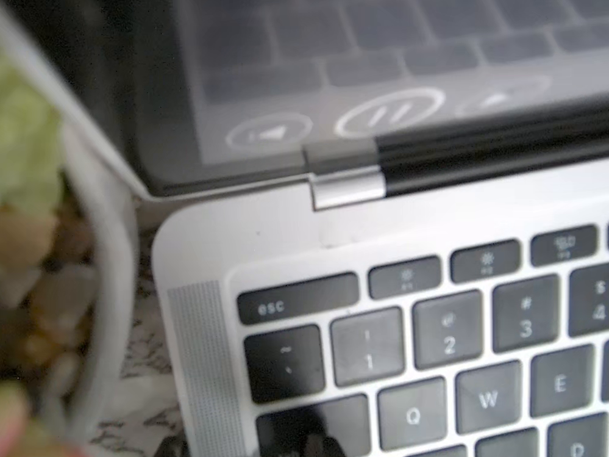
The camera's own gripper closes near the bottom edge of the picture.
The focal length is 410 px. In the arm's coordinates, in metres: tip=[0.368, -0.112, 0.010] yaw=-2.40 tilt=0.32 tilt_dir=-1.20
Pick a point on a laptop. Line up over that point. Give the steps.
Laptop: pixel (506, 332)
Spot straight below the gripper: (246, 456)
Offset right in the image ≈ 0.060 m
Offset up in the image ≈ 0.027 m
Image right, in the arm's axes = (cos(yaw), sin(yaw)) = (cos(-2.40), sin(-2.40)) = (-0.737, -0.675)
Image up, in the arm's axes = (-sin(yaw), cos(yaw)) = (0.675, -0.737)
Move = offset right * image right + offset up * image up = 0.060 * (-0.737, -0.675) + 0.027 * (0.675, -0.737) = (-0.026, -0.060) m
Target = tip + move = (0.368, -0.112) + (-0.026, -0.060) = (0.342, -0.172) m
Distance to move = sqrt((-0.026)^2 + (-0.060)^2) = 0.065 m
Lined up to begin with (within 0.02 m)? 0.065 >= 0.02, so no
